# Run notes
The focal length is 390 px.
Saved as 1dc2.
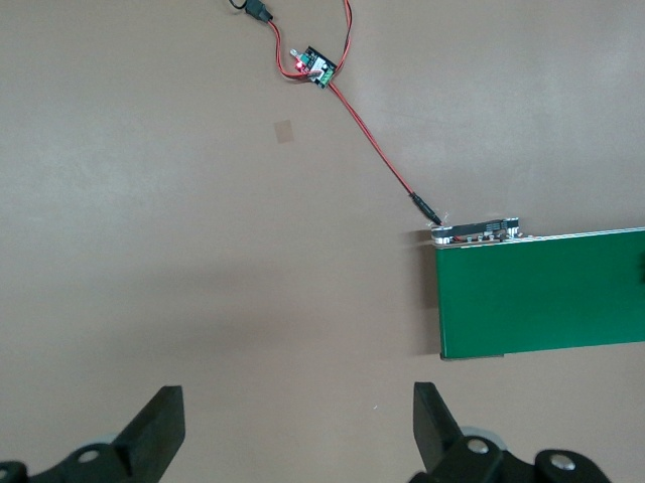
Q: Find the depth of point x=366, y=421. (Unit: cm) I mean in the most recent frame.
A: 60.7
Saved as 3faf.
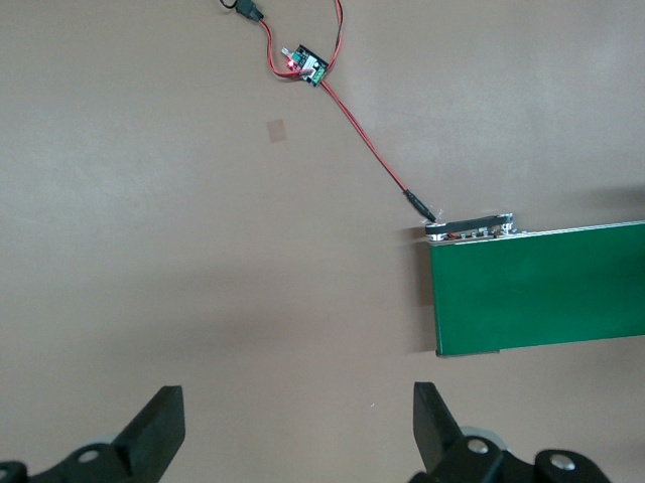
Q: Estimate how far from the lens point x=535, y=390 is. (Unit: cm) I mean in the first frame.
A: 59.2
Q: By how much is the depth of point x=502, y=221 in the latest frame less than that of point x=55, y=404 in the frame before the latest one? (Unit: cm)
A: 10.3
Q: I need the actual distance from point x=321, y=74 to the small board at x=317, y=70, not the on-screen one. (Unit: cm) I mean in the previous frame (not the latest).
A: 0.8
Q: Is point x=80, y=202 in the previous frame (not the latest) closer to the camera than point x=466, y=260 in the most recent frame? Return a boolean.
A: false
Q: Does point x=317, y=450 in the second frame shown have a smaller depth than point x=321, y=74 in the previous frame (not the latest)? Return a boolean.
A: false
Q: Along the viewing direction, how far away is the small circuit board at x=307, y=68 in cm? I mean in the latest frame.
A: 52.8
